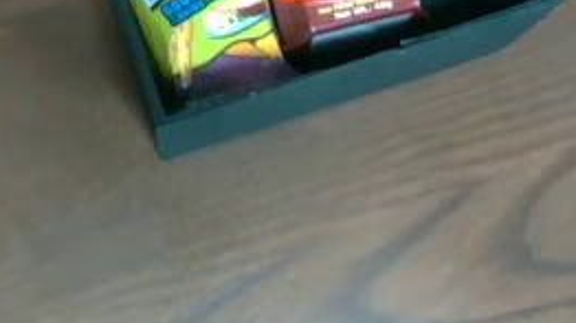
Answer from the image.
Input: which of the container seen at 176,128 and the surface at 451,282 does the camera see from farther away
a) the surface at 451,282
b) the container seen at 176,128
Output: a
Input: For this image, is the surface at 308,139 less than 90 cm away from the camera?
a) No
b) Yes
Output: b
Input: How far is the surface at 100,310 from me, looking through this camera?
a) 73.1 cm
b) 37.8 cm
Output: b
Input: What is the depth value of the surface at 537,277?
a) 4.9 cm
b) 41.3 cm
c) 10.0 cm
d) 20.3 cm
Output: b
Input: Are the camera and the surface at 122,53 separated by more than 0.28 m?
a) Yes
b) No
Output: a
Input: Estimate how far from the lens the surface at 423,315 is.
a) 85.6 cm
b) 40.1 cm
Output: b
